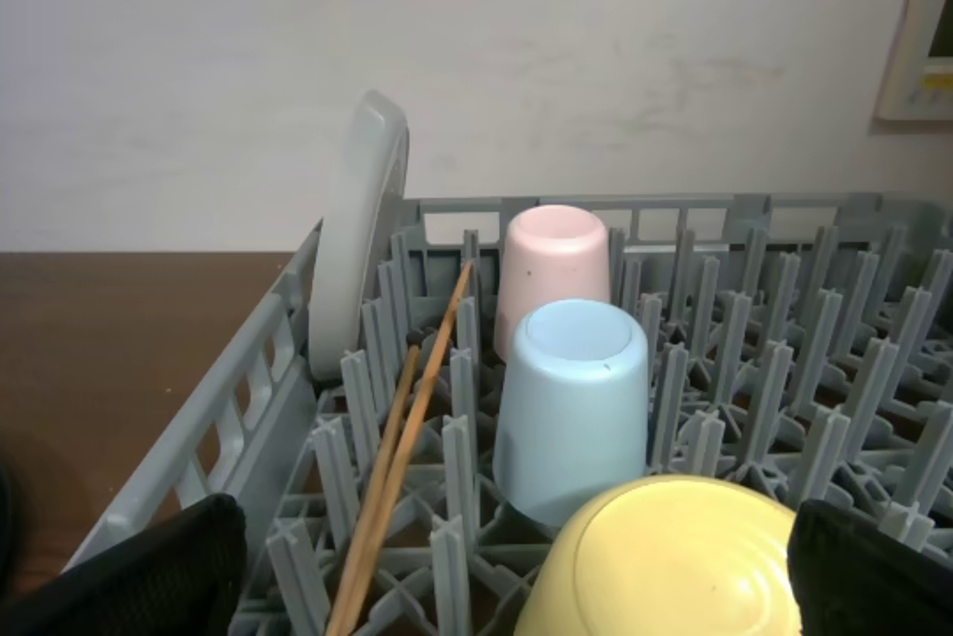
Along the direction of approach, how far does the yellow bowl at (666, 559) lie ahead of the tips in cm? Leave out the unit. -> 5
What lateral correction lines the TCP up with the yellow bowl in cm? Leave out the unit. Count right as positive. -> 5
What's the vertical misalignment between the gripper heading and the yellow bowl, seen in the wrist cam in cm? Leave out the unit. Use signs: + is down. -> 7
